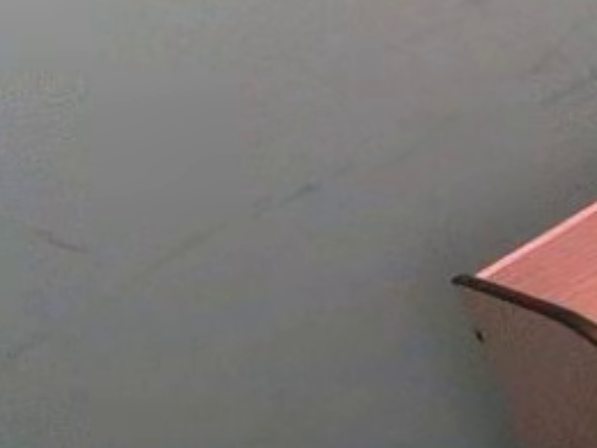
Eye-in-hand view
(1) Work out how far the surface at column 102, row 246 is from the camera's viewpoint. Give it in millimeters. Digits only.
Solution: 380
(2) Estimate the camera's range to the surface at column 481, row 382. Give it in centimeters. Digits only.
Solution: 44.1
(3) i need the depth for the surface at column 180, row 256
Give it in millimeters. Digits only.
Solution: 388
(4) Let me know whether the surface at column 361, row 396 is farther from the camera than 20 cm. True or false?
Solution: true
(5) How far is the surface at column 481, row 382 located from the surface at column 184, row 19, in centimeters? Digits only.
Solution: 22.2
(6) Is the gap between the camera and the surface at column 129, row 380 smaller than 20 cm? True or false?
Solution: false
